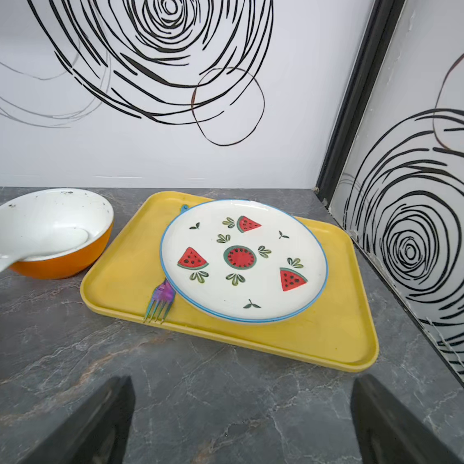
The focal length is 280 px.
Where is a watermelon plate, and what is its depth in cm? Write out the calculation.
Location: (242, 260)
Opposite edges: (159, 251), (327, 271)
Span in the image = √((327 - 159)² + (271 - 251)²) = 169 px
Real span ≈ 20.1 cm
Distance from the camera = focal length · real span / span in the image = 280 · 20.1 / 169 = 33.3 cm
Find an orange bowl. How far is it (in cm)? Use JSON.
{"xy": [38, 214], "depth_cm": 31.5}
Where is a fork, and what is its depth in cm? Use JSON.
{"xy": [159, 302], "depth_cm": 28.8}
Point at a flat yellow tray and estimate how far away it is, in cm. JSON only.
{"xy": [333, 341], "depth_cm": 28.3}
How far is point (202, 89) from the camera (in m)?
0.435
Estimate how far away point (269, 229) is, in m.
0.403
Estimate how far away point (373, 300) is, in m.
0.338
